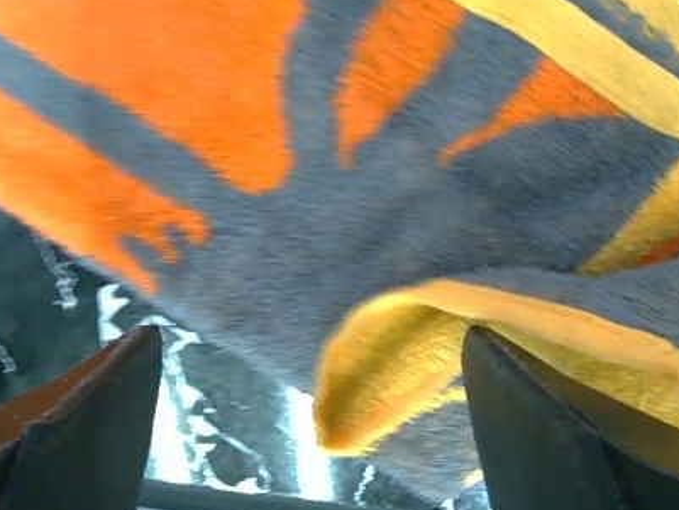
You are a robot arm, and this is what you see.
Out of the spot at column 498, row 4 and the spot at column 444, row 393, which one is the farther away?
spot at column 444, row 393

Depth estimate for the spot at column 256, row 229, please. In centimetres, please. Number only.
16.7

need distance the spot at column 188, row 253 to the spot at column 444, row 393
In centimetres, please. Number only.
7.7

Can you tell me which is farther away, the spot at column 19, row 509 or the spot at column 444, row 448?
spot at column 444, row 448

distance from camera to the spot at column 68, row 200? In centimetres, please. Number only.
17.3

